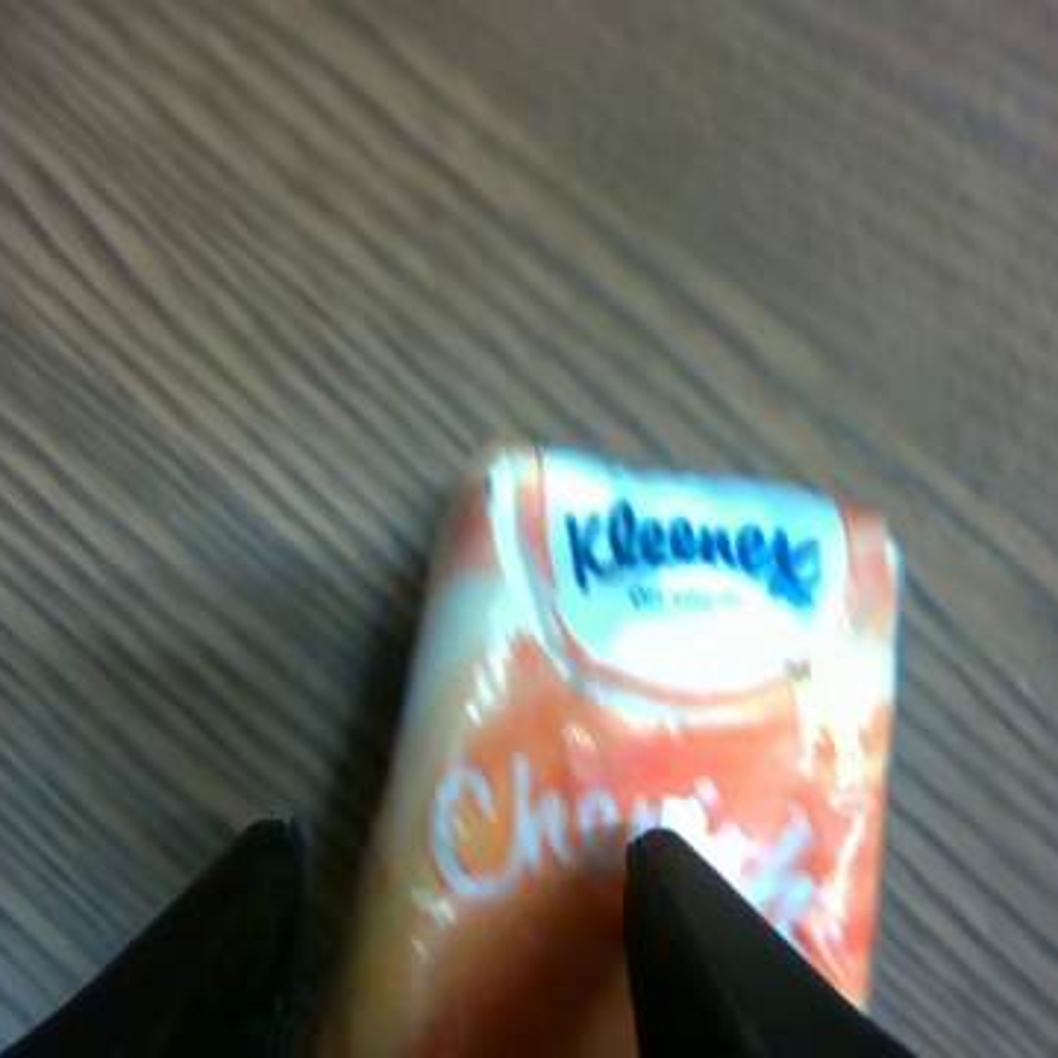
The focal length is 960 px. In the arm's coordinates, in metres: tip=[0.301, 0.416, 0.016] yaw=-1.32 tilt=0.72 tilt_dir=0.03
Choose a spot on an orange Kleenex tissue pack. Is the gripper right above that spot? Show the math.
Orange Kleenex tissue pack: at (674, 692)
Going straight down, the gripper lands at: (472, 875)
Gap right in the image ≈ 0.020 m
Gap up in the image ≈ 0.018 m
Image right, in the arm's axes = (cos(yaw), sin(yaw)) = (cos(-1.32), sin(-1.32)) = (0.248, -0.969)
Image up, in the arm's axes = (-sin(yaw), cos(yaw)) = (0.969, 0.248)
Move = gap right * image right + gap up * image up = 0.020 * (0.248, -0.969) + 0.018 * (0.969, 0.248) = (0.022, -0.015) m
Target = tip + move = (0.301, 0.416) + (0.022, -0.015) = (0.323, 0.401) m
Length of the move = sqrt(0.022^2 + (-0.015)^2) = 0.027 m
Lined up (within 0.02 m)? 0.027 >= 0.02, so no
